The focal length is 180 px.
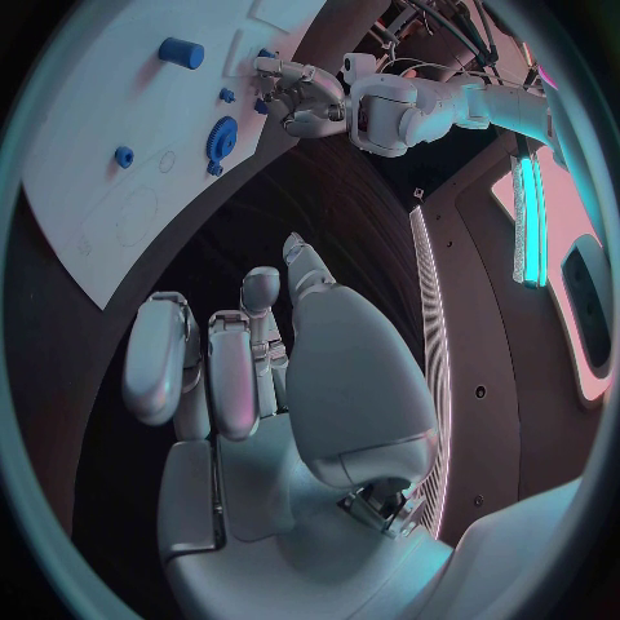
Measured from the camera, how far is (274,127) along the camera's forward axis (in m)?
0.341

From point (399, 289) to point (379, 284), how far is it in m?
0.337

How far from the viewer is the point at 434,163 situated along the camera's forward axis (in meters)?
2.058

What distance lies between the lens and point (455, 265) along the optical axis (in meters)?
1.498

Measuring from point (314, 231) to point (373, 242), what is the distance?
0.688 meters

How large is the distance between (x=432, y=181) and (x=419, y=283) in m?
1.876

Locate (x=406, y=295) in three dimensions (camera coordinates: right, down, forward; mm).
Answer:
(938, -114, 1467)

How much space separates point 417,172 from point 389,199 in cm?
98.2

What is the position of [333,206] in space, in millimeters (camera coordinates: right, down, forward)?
(212, -638, 1226)

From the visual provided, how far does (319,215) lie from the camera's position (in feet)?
3.542

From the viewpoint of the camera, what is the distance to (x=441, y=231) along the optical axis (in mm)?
1872

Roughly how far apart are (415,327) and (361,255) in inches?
29.86

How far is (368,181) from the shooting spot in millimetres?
1942

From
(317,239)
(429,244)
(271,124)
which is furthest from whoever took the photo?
(429,244)

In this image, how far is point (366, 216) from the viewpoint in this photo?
59.18 inches

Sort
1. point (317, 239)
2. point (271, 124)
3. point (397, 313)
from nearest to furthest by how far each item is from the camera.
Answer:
1. point (271, 124)
2. point (317, 239)
3. point (397, 313)

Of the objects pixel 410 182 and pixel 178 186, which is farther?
pixel 410 182

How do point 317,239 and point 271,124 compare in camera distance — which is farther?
point 317,239

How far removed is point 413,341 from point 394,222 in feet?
4.273

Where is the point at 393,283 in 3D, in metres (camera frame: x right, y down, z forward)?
(0.750, -0.185, 1.377)

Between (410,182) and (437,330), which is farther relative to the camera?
(410,182)

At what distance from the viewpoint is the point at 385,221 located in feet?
5.766

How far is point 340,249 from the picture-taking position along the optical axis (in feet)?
3.568
